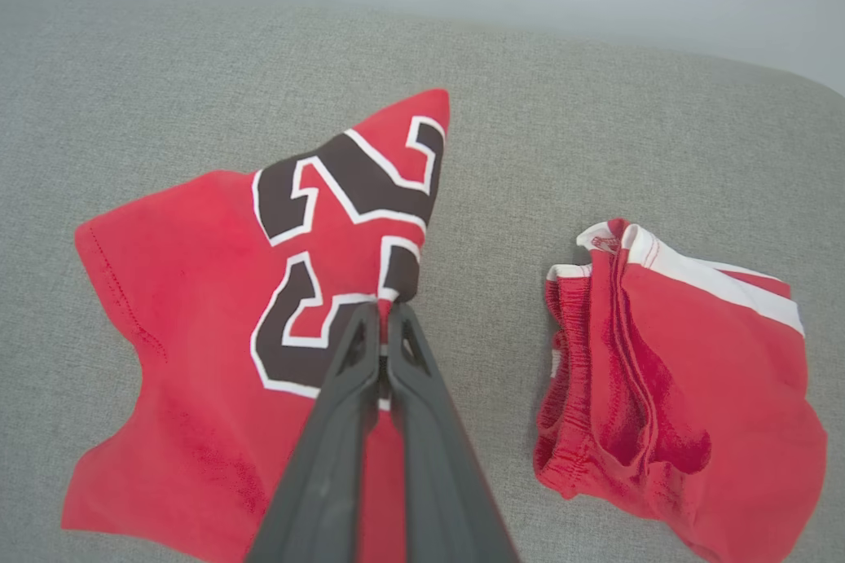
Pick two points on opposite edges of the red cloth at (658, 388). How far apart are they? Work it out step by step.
Real size ≈ 14.5 cm
Endpoints: (555, 348), (824, 452)
Size in pixels = √((824 − 555)² + (452 − 348)²) = 288 px
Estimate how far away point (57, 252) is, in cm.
25.3
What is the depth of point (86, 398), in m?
0.235
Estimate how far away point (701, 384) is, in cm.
18.8
